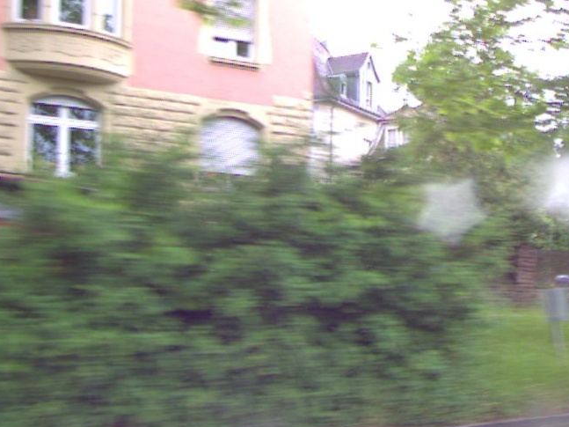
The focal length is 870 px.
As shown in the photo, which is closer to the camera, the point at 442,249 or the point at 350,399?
the point at 350,399

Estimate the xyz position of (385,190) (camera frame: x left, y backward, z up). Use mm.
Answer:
(-996, -8567, 211)

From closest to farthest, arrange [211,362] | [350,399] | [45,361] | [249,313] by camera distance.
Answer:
[45,361], [211,362], [249,313], [350,399]

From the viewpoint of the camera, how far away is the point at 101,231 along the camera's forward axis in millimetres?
6731

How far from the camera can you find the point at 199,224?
301 inches

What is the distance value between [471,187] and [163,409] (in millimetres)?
17936

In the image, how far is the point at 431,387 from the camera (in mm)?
8741

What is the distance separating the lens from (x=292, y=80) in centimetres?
2429

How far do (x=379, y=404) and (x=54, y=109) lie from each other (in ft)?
64.6

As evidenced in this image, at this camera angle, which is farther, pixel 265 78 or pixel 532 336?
pixel 265 78

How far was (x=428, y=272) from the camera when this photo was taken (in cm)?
836

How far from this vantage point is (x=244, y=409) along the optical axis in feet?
25.0

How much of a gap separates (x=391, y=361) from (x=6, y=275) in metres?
3.78

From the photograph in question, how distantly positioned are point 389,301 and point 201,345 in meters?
2.18

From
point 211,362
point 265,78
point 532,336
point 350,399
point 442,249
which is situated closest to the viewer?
point 211,362

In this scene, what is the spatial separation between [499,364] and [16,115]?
47.9 feet

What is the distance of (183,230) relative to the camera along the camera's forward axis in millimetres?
7765

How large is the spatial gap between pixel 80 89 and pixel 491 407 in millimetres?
15208

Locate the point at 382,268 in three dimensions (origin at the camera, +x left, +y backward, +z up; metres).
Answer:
(-0.99, -8.72, -0.54)

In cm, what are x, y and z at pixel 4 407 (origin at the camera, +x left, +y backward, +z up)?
(212, -647, -141)

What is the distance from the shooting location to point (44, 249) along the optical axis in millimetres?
7055

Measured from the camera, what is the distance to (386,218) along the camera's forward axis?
9.27 m

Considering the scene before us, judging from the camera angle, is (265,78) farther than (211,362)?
Yes
